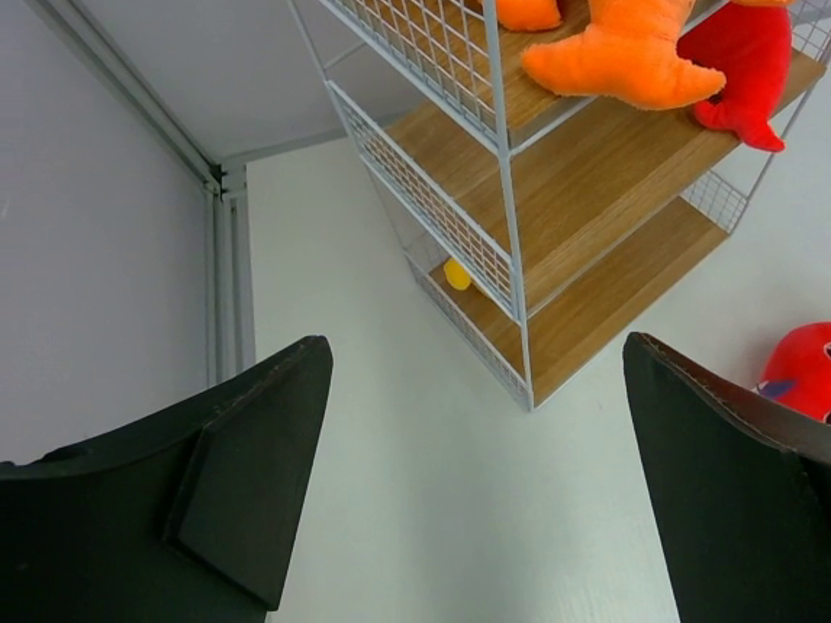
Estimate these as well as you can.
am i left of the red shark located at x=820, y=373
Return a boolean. true
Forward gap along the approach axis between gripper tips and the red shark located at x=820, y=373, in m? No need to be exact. roughly 0.16 metres
